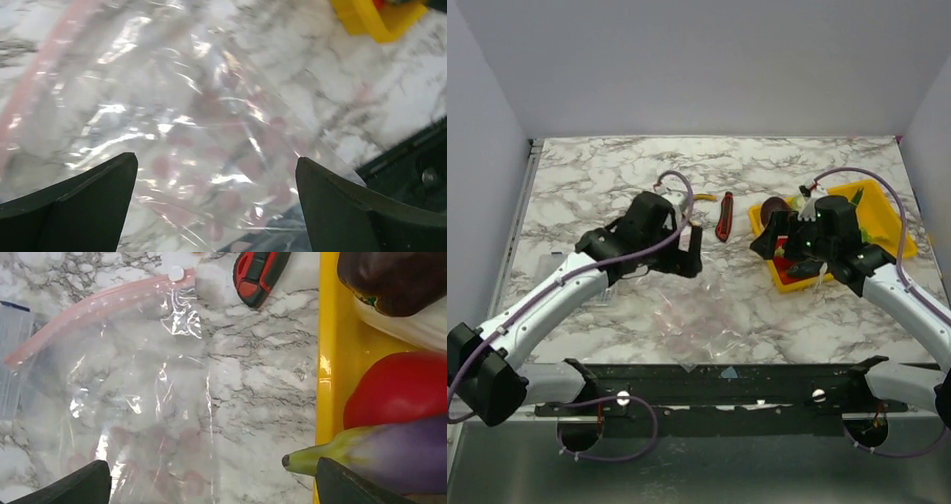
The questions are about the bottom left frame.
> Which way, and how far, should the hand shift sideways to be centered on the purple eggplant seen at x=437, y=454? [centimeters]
Right: 9.6 centimeters.
